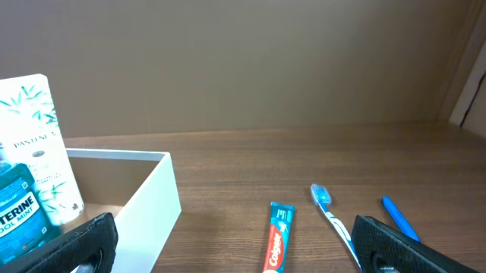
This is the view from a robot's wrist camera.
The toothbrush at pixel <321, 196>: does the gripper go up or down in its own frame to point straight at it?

down

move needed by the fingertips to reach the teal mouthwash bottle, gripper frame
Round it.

0.23 meters to the left, then 0.13 meters down, then 0.12 meters forward

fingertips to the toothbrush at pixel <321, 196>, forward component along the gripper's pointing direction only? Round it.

approximately 0.23 meters

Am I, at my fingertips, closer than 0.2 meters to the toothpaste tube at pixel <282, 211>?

no

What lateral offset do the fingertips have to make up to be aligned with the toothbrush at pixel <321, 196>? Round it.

0.12 meters to the right

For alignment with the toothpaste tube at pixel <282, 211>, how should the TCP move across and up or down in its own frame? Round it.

0.06 meters to the right, then 0.17 meters down

